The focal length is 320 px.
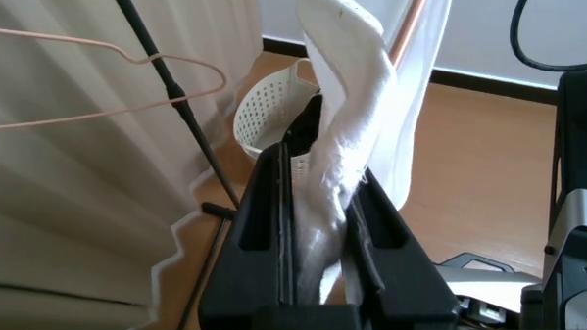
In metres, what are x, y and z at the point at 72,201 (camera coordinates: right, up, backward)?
(-0.541, -0.089, -0.757)

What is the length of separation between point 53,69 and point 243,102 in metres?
0.726

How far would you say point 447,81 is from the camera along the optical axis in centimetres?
171.8

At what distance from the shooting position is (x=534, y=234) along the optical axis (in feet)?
4.313

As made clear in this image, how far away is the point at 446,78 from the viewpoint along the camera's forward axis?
1711 millimetres

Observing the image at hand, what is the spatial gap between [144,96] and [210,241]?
0.675 meters

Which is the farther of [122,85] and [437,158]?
[437,158]

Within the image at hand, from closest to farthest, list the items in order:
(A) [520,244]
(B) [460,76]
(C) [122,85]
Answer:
(C) [122,85]
(A) [520,244]
(B) [460,76]

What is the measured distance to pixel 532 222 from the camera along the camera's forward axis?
1.340 metres

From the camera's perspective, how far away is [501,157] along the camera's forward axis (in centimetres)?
149.7

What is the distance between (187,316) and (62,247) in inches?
23.28

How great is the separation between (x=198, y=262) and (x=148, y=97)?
2.309 ft

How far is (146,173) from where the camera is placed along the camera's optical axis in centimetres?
104.2

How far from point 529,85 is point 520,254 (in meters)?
0.856

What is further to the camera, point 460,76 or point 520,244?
point 460,76

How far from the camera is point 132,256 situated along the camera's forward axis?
1.079m

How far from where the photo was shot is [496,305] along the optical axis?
0.911m

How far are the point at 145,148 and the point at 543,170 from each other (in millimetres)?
1654

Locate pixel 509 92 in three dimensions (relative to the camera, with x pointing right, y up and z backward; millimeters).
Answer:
(1098, 370, -1649)

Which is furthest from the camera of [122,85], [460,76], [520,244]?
[460,76]

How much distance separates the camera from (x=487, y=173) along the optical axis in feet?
4.796

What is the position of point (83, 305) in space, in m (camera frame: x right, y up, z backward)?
(-0.567, -0.379, -0.835)

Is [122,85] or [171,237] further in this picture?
[171,237]
